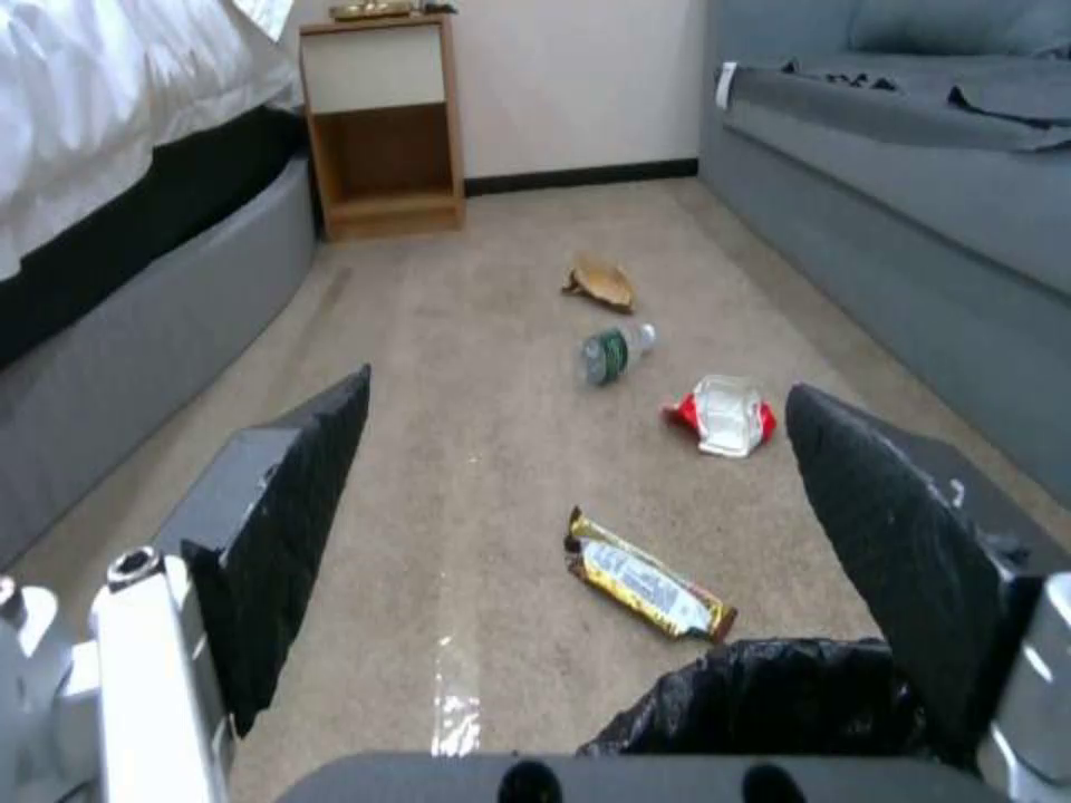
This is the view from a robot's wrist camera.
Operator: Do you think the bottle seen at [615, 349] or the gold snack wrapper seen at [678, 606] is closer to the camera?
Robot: gold snack wrapper
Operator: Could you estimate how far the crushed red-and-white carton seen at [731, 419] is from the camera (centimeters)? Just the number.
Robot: 77.6
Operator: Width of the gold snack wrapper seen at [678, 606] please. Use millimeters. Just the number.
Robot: 56
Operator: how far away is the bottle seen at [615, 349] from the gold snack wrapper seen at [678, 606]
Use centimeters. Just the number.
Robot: 40.9
